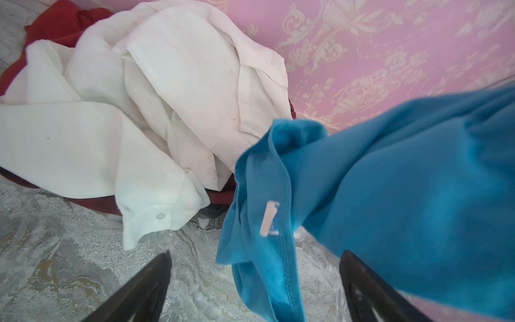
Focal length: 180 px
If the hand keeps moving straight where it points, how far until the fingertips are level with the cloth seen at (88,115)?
112 mm.
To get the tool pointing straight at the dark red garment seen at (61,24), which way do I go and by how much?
297 mm left, 137 mm up.
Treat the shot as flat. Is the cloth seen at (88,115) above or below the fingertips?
Above.
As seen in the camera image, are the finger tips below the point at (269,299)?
No.
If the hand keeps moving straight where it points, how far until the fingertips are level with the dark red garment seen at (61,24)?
280 mm.
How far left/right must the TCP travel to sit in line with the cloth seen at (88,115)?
158 mm left.
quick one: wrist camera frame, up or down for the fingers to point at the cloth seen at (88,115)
Up.
